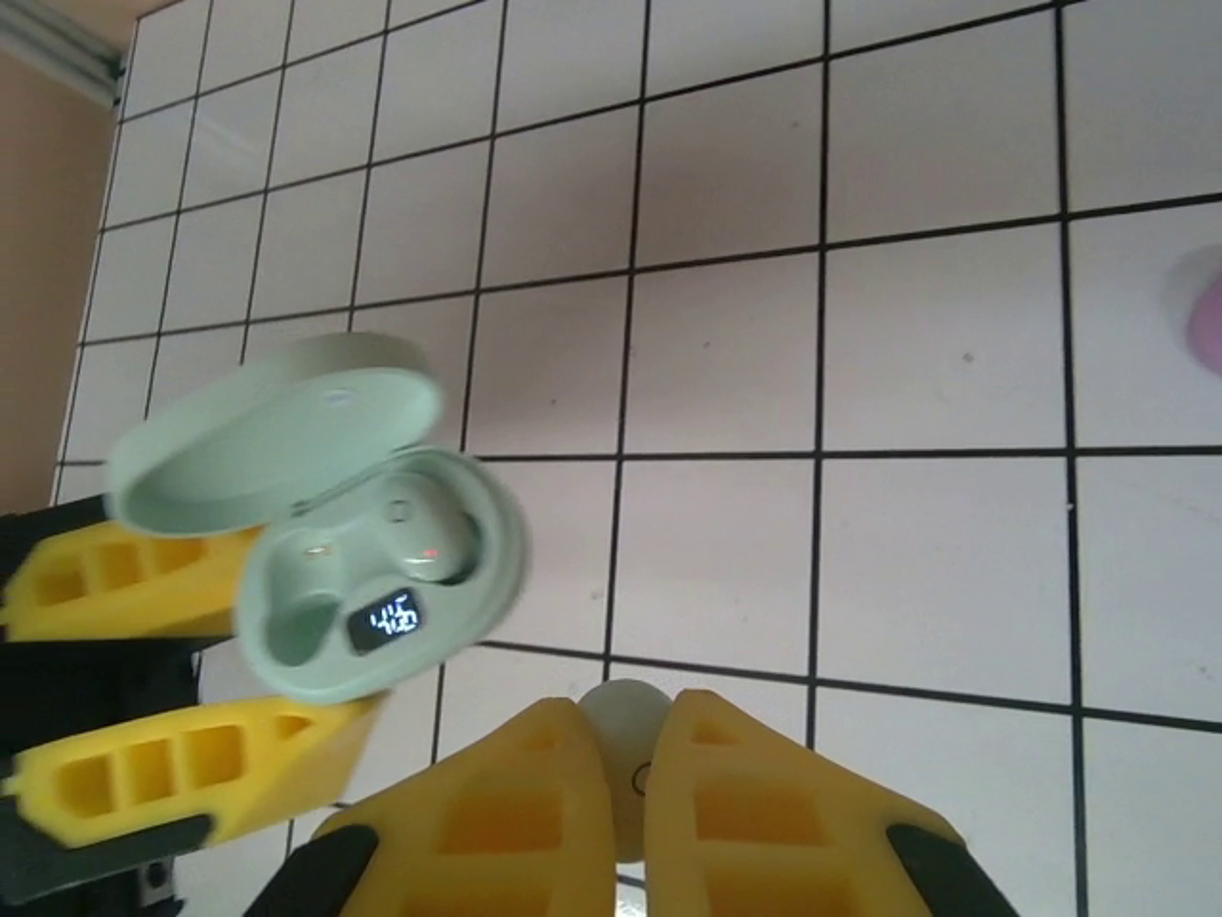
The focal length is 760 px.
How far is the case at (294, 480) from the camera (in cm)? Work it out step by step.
True size ≈ 5.9 cm
Edge pixels: (228, 377), (416, 671)
Size in pixels = √((416 - 228)² + (671 - 377)²) = 349 px
Distance from the camera = focal length × true size / size in pixels = 760 × 5.9 / 349 = 12.8 cm
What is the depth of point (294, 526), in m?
0.146
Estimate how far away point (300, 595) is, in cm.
14.7
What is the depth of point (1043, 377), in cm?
30.7
